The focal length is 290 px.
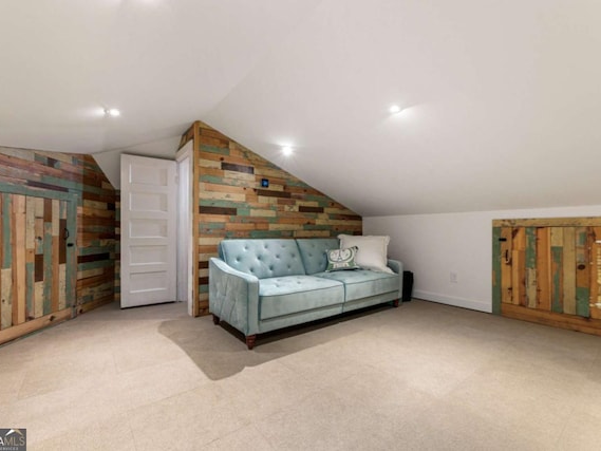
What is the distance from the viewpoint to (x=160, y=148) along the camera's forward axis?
385 cm

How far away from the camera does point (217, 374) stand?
202 centimetres

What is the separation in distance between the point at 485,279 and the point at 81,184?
195 inches

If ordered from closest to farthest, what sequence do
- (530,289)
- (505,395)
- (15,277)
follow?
(505,395), (15,277), (530,289)

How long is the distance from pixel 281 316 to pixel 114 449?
4.87 ft

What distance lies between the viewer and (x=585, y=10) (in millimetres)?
1388

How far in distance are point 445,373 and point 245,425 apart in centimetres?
142

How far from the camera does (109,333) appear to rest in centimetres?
278

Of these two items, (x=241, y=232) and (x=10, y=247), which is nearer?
(x=10, y=247)

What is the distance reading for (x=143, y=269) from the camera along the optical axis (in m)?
3.69

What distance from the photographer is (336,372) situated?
2.07 metres

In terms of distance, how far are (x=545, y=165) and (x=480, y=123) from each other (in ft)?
2.64

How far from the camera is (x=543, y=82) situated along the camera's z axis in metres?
1.79

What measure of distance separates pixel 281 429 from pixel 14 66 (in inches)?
89.4

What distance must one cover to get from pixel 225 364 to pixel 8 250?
2102 mm

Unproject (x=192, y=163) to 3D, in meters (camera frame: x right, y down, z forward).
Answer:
(-1.27, -0.73, 3.38)

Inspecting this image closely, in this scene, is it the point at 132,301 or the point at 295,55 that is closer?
the point at 295,55

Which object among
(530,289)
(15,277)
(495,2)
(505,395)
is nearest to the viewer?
(495,2)

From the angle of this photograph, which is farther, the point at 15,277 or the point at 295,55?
the point at 15,277

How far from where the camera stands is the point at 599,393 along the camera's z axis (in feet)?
5.96

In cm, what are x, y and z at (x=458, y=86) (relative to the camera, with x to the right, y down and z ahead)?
(107, -95, 198)

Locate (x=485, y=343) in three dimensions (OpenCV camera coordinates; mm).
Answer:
(1647, 1056, 2605)

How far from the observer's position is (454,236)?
3.90 m
